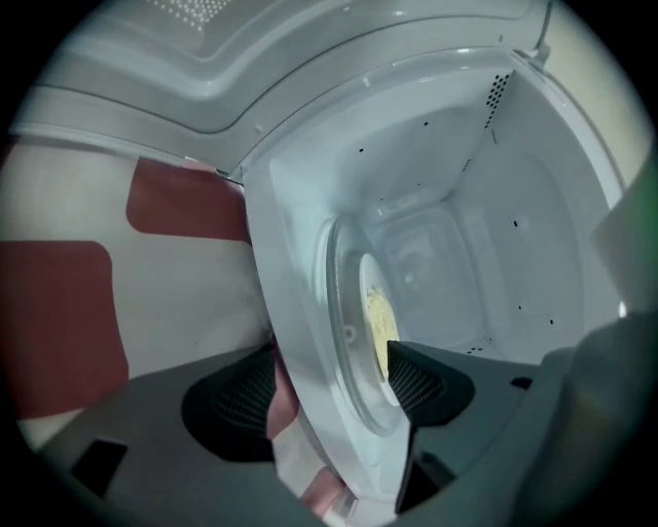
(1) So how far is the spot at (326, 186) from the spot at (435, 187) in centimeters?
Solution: 19.4 centimeters
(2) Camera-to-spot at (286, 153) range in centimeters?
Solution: 8.3 centimeters
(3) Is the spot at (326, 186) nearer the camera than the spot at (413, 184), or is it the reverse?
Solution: the spot at (326, 186)
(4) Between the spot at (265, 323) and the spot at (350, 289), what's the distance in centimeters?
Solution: 6.7 centimeters
